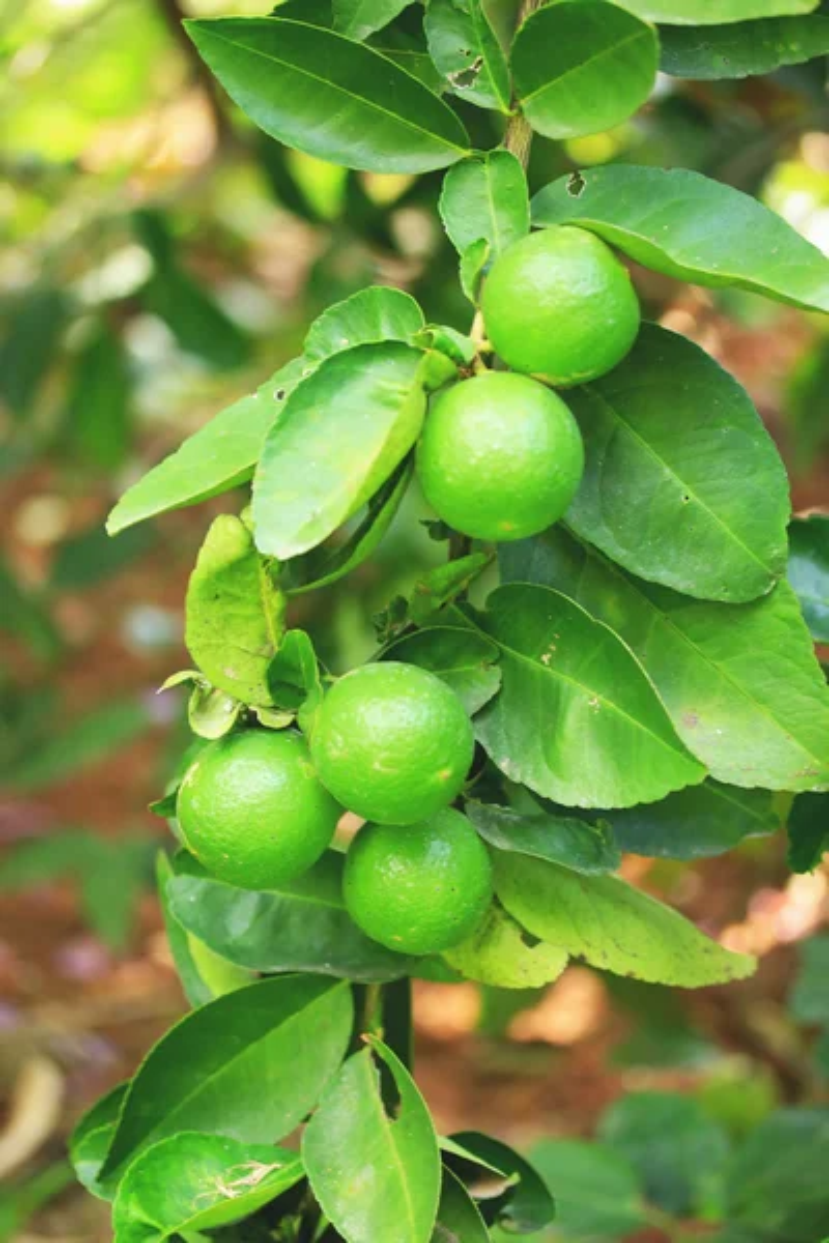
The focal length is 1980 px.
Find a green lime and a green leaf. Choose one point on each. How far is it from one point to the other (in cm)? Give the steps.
Green lime: pixel (500, 456), depth ~ 46.8 cm
Green leaf: pixel (330, 94), depth ~ 53.0 cm
Offset across the image ~ 11.1 cm
Depth offset = 53.0 - 46.8 = 6.2 cm
Distance = sqrt(offset across the image**2 + depth offset**2) = sqrt(11.1**2 + 6.2**2) = 12.7 cm
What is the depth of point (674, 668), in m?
0.52
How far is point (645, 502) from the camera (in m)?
0.52
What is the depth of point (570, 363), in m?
0.49
